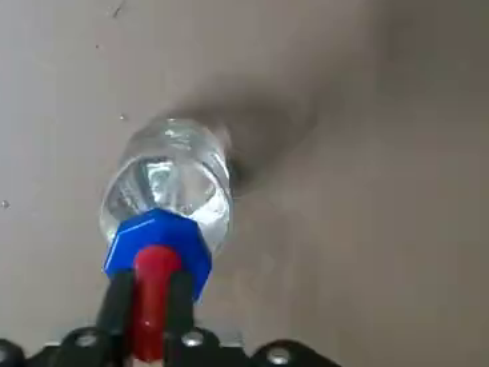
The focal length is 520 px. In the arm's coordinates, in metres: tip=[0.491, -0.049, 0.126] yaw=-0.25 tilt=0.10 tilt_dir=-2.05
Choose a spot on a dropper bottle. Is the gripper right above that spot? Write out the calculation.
Dropper bottle: at (169, 188)
Going straight down, the gripper lands at: (173, 166)
Offset right in the picture ≈ 0.002 m
Offset up in the picture ≈ 0.014 m, ignoring height (the point only appears below the landing spot because of the viewpoint)
Picture right, in the arm's axes = (cos(yaw), sin(yaw)) = (cos(-0.25), sin(-0.25)) = (0.969, -0.247)
Picture up, in the arm's axes = (-sin(yaw), cos(yaw)) = (0.247, 0.969)
Move = offset right * picture right + offset up * picture up = 0.002 * (0.969, -0.247) + 0.014 * (0.247, 0.969) = (0.005, 0.013) m
Goal = tip + move = (0.491, -0.049) + (0.005, 0.013) = (0.496, -0.036) m
Distance to move = sqrt(0.005^2 + 0.013^2) = 0.014 m
Lined up (within 0.02 m)? 0.014 < 0.02, so yes
